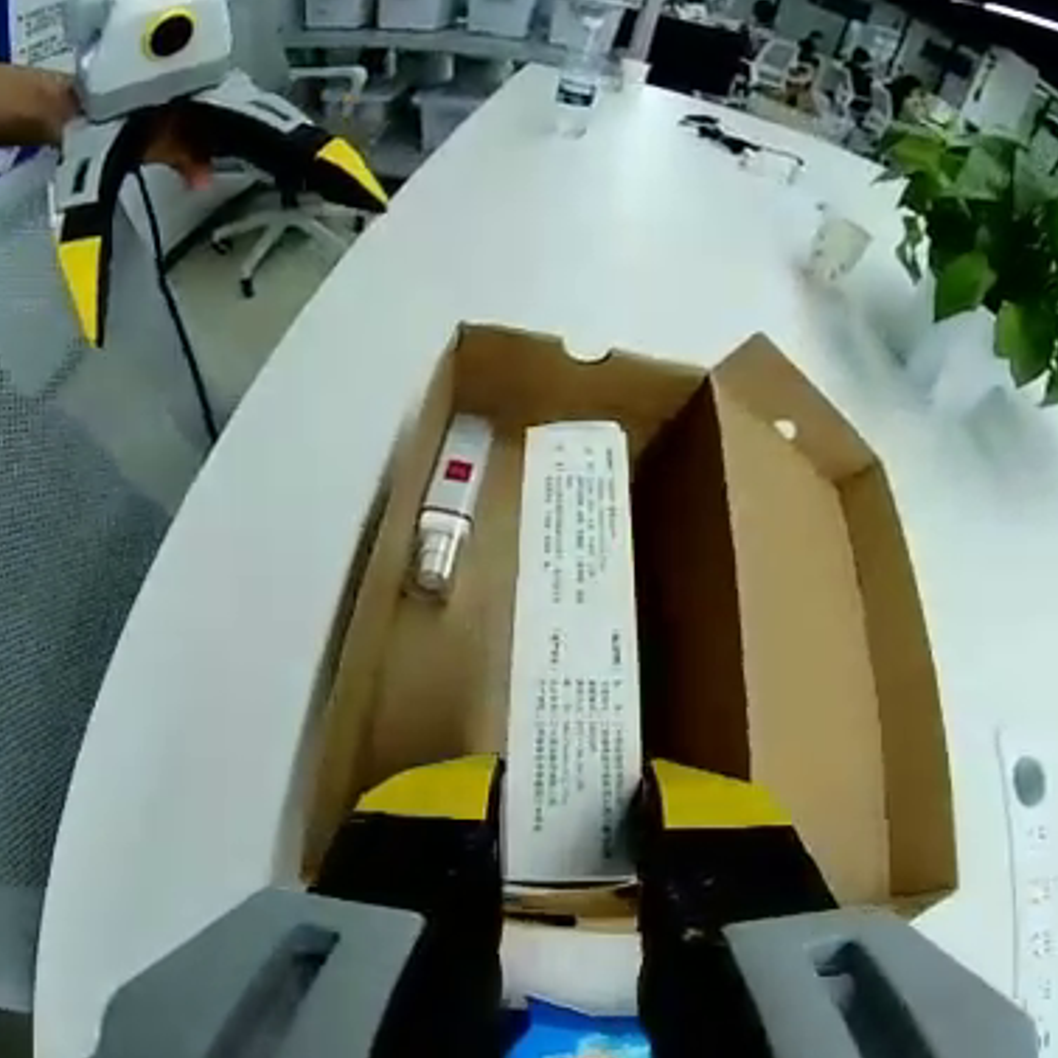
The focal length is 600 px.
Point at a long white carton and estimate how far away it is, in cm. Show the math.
Pixel: (573, 702)
Opposite edges: (515, 649), (635, 656)
Apparent size = sqrt((635 - 515)^2 + (656 - 649)^2) = 120 px
Actual size: about 2.5 cm
Distance from the camera = focal length * actual size / apparent size = 600 * 2.5 / 120 = 12.5 cm
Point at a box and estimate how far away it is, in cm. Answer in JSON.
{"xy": [784, 655], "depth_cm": 24.9}
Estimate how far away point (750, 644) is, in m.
0.233
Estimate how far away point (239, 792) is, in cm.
22.3
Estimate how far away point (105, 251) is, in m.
0.172
